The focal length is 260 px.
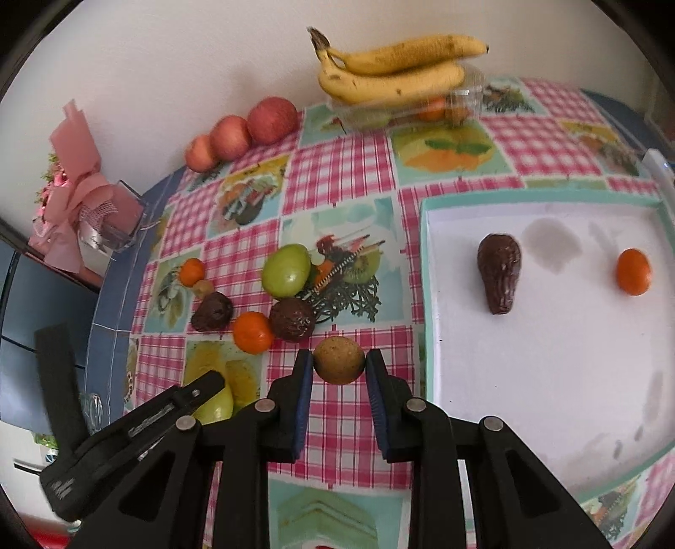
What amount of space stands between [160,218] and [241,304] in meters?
0.335

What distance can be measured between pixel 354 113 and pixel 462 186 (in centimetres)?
14.5

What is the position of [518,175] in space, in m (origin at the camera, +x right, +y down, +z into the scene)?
(0.171, -0.107, 0.181)

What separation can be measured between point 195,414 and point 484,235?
0.944 ft

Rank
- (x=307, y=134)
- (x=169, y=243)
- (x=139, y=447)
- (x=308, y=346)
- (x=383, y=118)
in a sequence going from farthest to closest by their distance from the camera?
(x=169, y=243)
(x=307, y=134)
(x=383, y=118)
(x=308, y=346)
(x=139, y=447)

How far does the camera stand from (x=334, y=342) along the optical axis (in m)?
0.122

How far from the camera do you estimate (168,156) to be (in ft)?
1.459

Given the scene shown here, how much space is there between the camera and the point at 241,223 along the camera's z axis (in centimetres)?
29.0

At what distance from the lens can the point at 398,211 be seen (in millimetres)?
219

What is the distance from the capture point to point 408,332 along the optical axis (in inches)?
7.19

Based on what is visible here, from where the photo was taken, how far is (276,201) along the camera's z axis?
0.281m

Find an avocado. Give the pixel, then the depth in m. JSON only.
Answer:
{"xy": [499, 272], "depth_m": 0.146}

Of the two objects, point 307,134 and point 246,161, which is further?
point 246,161

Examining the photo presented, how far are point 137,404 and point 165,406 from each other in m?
0.264

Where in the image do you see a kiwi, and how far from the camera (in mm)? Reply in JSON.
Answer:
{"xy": [338, 359], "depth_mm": 116}

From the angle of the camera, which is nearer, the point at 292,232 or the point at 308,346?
the point at 308,346

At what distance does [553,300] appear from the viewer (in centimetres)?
14.3

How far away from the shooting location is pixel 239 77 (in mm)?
304

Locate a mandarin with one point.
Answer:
[633,271]

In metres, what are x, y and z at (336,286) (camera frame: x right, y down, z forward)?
(0.000, -0.003, 0.218)

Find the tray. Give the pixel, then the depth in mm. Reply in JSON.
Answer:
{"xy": [548, 202], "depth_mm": 152}
